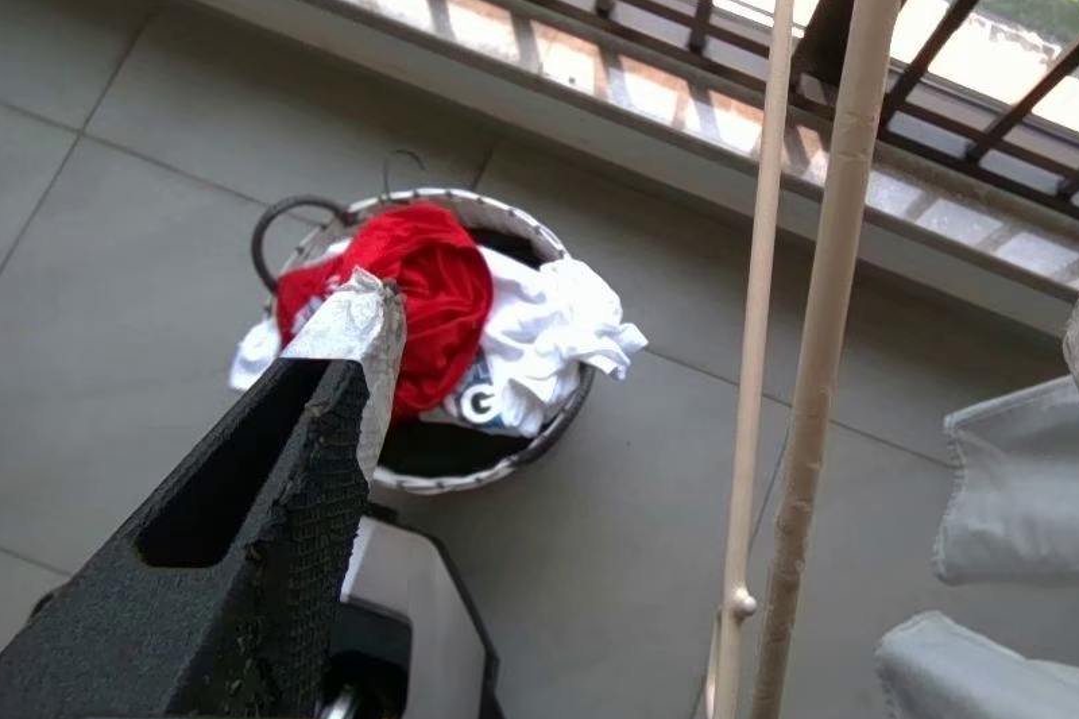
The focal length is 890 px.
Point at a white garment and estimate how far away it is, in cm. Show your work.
Pixel: (555, 320)
Endpoints: (482, 341), (646, 343)
Size in the image = √((646 - 482)² + (343 - 341)²) = 164 px
Real size ≈ 18.3 cm
Depth = focal length × real size / size in the image = 890 × 18.3 / 164 = 99.3 cm
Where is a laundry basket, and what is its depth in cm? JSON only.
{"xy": [441, 457], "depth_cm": 100.0}
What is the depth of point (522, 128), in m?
1.349
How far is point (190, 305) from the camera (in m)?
1.312
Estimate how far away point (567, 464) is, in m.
1.292
